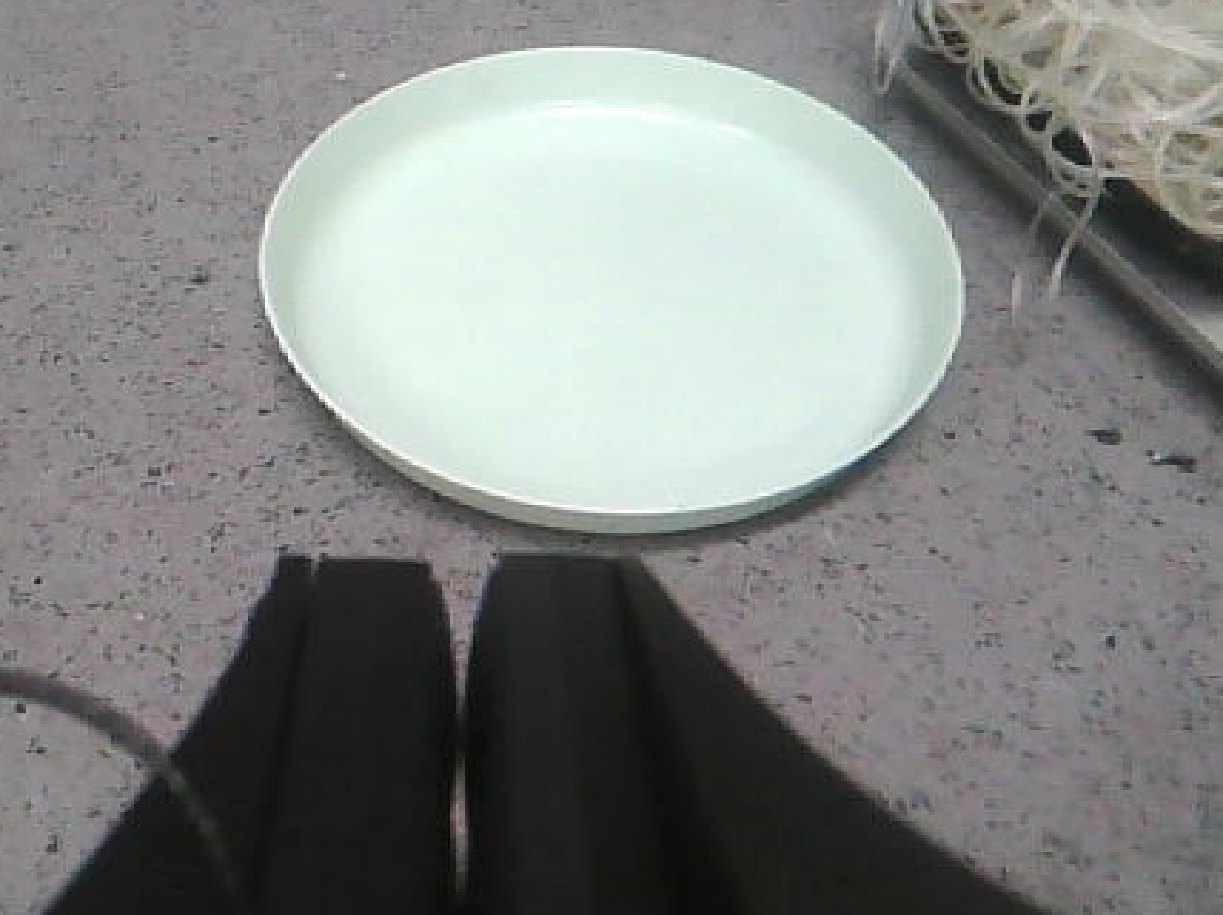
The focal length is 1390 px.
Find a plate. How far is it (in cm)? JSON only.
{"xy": [602, 286], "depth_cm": 38.9}
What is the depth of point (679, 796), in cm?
8.3
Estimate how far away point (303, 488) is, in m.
0.339
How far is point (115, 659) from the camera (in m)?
0.306
